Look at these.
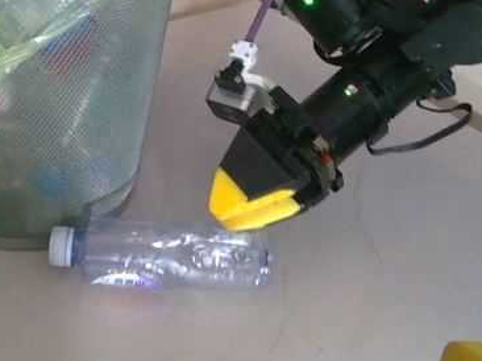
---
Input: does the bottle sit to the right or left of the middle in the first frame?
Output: Left.
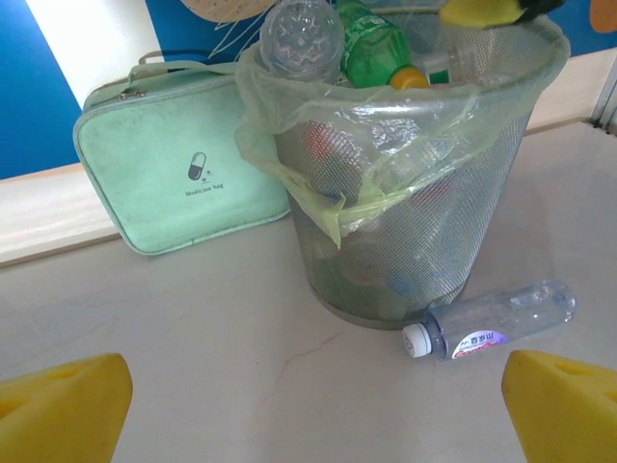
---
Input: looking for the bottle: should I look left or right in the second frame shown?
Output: Right.
